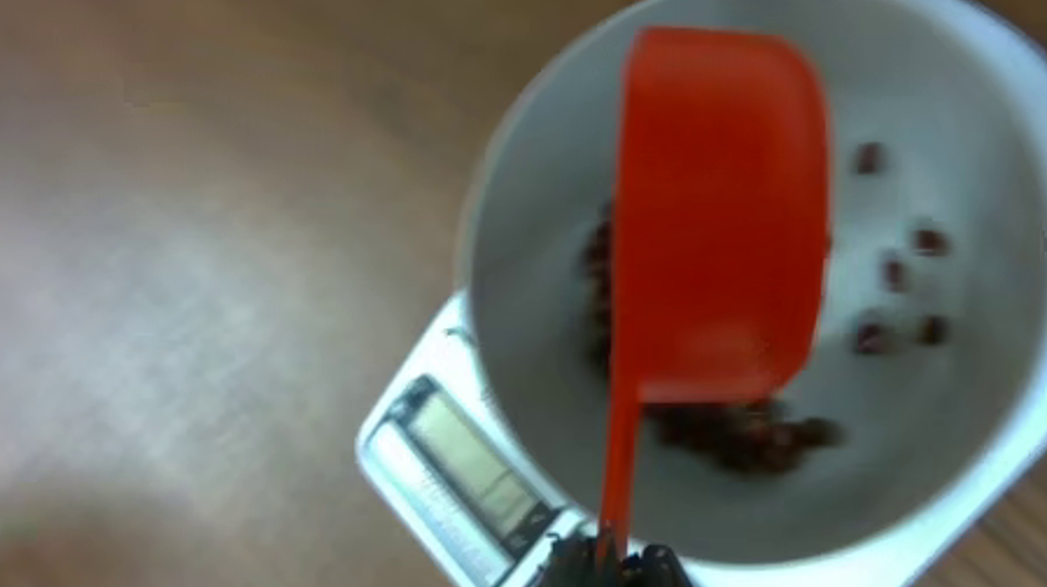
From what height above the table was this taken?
It's 23.3 centimeters up.
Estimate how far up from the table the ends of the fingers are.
The tips are 14.0 centimeters up.
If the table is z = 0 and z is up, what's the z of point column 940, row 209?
Its height is 4.7 centimeters.
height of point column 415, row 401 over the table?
Its height is 1.8 centimeters.
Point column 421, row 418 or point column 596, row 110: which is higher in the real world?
Point column 596, row 110 is higher.
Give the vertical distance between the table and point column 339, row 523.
It's 0.0 centimeters up.
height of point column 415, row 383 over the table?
It's 1.9 centimeters up.
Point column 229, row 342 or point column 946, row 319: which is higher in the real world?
It's point column 946, row 319.
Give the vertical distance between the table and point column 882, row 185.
It's 4.4 centimeters up.
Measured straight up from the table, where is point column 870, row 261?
It's 4.2 centimeters up.
